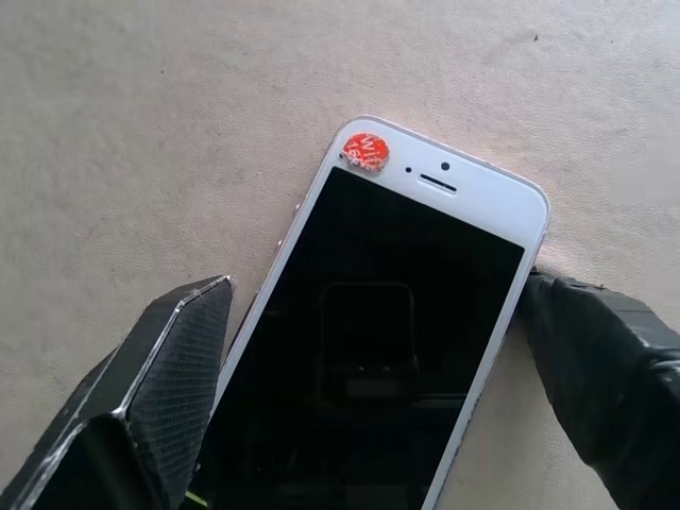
1. Estimate depth: the white smartphone seen at (393, 308).
3.9 in
2. Give the depth of the point at (601, 196) relative to the camera.
4.3 in
3. How far is the point at (339, 114) from me, looking through this camera?
4.7 in
4. How far from the camera would you say the point at (487, 88) is?
4.6 in
5. How far does the point at (361, 308) sit from the white smartphone seen at (393, 308)?
0.3 in
6. What's the as-the-crow-flies distance from the point at (339, 114) to the point at (479, 234)?
2.0 in
7. Distance of the point at (361, 308) from the lens?
4.0 in
8. Looking at this photo, what's the depth of the point at (516, 114)?
4.5 in
